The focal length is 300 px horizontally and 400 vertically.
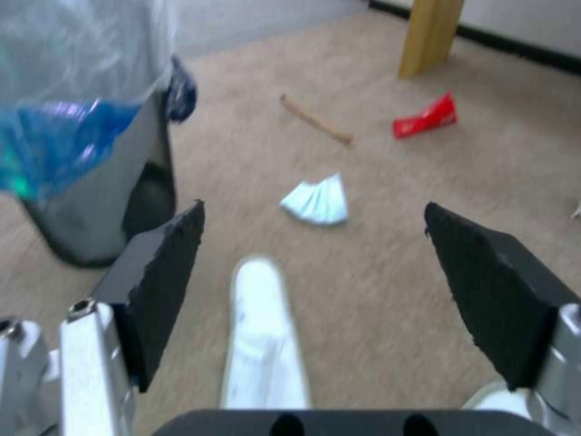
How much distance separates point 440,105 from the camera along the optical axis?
77.2 centimetres

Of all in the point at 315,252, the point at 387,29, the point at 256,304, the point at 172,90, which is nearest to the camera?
the point at 172,90

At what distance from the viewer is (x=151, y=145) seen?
401mm

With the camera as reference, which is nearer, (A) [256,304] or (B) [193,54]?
(A) [256,304]

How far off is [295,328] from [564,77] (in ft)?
4.219

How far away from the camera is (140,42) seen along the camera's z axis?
288 mm

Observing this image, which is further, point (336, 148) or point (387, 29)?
point (387, 29)

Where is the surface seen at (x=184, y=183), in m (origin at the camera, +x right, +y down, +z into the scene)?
(-0.222, -0.053, 0.601)

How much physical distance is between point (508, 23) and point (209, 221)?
144.4cm

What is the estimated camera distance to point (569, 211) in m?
0.575

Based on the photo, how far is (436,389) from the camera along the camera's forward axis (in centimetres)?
36.2

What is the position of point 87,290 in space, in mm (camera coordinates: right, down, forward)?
(-316, 85, 443)

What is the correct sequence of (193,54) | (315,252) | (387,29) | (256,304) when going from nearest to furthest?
(256,304)
(315,252)
(193,54)
(387,29)

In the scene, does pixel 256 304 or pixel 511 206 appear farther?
pixel 511 206

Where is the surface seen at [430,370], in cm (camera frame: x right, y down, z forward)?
(18.5, 15.1, 37.6)

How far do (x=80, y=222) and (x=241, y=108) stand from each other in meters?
0.500

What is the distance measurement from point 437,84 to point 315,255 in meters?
0.756

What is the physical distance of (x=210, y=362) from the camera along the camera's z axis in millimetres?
377

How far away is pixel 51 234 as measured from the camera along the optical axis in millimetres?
391

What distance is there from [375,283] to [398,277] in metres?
0.042

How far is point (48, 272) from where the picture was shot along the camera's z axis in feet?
1.504

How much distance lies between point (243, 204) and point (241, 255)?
103mm

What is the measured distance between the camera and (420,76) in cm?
99.9
